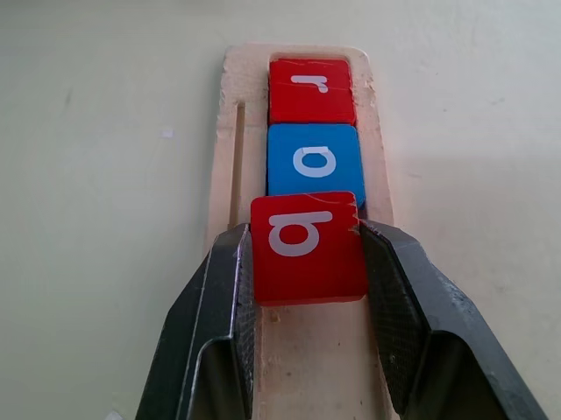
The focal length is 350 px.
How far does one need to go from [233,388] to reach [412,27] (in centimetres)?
16.9

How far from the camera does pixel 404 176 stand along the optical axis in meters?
0.127

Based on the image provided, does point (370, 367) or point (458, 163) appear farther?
point (458, 163)

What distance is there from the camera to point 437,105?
141 mm

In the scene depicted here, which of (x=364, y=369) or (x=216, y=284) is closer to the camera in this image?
(x=216, y=284)

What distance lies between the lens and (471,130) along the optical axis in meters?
0.136

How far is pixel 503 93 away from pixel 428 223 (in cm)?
7.3

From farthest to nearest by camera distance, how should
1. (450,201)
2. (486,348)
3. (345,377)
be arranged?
(450,201) > (345,377) > (486,348)

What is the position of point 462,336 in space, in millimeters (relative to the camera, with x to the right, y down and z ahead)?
(31, 21, 57)

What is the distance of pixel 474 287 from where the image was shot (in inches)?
4.37

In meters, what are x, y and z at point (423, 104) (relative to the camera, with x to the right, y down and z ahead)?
(0.060, -0.043, 0.141)

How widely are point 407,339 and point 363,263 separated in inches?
1.15

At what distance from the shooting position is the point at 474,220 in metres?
0.120

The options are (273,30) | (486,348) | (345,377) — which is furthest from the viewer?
(273,30)

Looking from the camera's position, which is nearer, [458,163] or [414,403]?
[414,403]

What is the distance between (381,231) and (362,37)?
0.361ft

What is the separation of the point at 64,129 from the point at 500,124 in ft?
0.572

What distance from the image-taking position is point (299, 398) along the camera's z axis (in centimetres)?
9.5

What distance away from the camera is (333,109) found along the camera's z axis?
0.128 metres

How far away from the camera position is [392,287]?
2.84 inches

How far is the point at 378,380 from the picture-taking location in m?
0.097

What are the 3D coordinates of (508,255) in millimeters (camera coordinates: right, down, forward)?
(78, 16, 115)

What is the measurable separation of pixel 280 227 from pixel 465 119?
0.095 m
